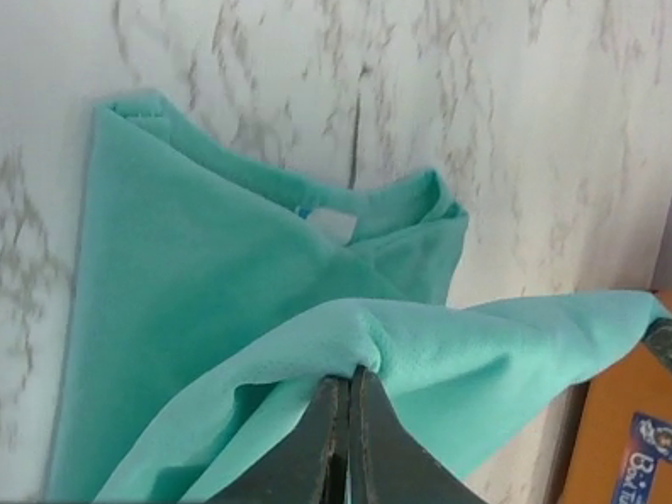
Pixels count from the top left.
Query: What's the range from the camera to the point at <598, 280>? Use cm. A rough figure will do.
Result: 59cm
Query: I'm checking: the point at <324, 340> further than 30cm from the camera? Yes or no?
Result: no
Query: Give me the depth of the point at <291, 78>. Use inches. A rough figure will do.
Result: 11in
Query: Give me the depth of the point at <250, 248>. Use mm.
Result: 258mm
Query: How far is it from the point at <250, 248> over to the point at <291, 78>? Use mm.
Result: 71mm
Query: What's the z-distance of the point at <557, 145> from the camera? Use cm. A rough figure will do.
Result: 46cm
